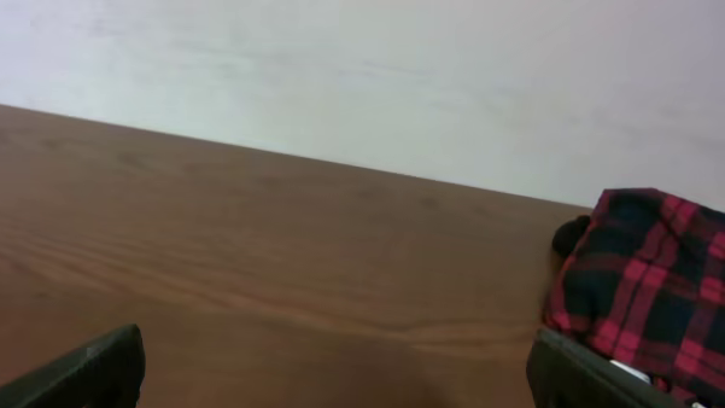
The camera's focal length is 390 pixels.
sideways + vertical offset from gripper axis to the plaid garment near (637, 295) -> Right by 10.0 inches and down by 4.9 inches
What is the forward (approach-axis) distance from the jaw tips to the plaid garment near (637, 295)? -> 7.8 inches
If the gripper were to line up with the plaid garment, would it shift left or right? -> Right
